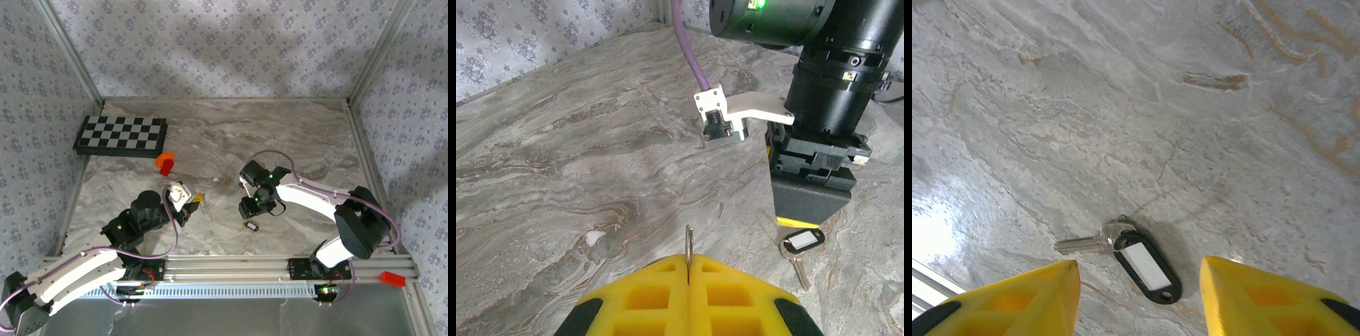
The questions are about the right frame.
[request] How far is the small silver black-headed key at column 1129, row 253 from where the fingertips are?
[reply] Distance is 5.1 cm.
